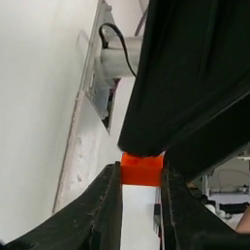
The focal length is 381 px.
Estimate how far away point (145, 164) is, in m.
0.140
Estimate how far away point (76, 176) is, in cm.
50.2
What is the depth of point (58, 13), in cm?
49.0
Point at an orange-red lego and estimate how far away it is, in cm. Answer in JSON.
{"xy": [143, 168], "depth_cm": 13.9}
